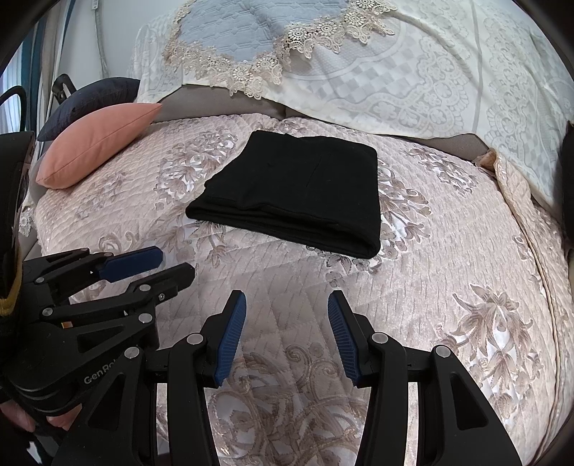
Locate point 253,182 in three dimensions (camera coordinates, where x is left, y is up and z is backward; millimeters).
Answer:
(37, 65, -240)

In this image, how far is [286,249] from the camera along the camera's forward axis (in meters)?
0.209

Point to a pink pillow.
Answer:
(97,143)

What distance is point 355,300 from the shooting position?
16.8cm

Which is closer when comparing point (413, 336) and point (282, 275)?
point (413, 336)

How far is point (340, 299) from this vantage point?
106 mm

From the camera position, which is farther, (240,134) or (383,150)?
(240,134)

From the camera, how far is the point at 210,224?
0.783ft

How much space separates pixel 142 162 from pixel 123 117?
0.705 feet

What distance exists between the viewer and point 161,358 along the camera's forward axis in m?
0.067

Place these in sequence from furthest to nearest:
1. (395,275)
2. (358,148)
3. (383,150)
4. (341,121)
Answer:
(341,121), (383,150), (358,148), (395,275)

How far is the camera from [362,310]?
162 millimetres

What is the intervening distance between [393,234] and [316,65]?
431 mm

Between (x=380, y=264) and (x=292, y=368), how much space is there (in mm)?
120

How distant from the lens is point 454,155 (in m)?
0.364

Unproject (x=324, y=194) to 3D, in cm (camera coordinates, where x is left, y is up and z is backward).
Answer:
(-3.9, 4.6, -21.4)

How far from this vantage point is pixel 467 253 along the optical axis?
0.189m

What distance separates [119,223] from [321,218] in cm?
28.9
